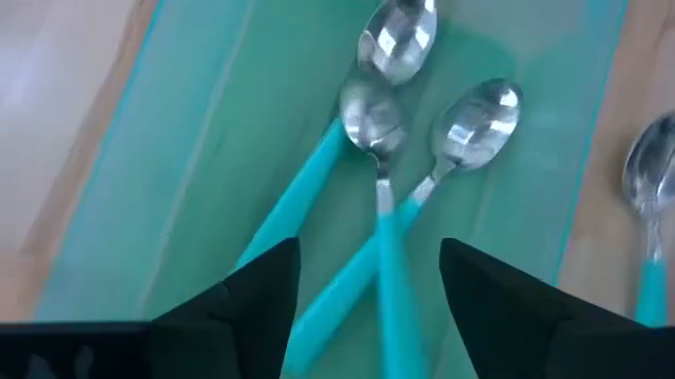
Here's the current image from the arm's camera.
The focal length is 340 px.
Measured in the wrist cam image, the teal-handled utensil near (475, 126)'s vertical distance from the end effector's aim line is 2.5 centimeters up.
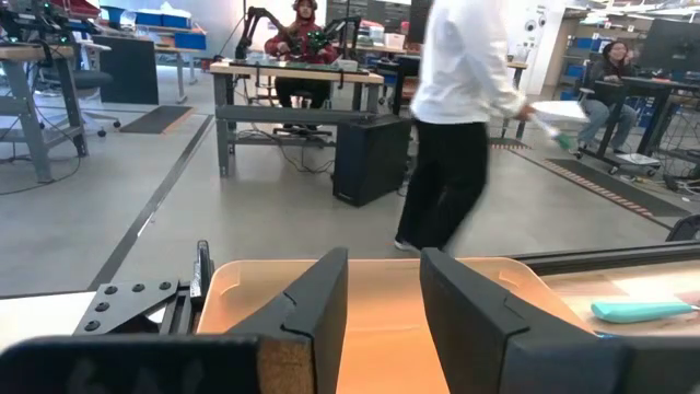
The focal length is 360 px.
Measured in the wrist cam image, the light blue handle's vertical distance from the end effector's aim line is 16.3 centimeters down.
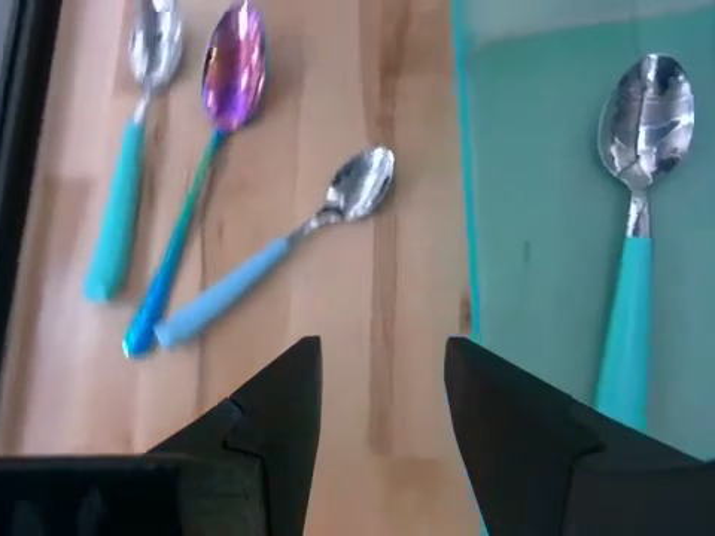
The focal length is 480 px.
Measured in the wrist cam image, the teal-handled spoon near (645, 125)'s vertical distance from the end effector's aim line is 4.4 centimeters up.
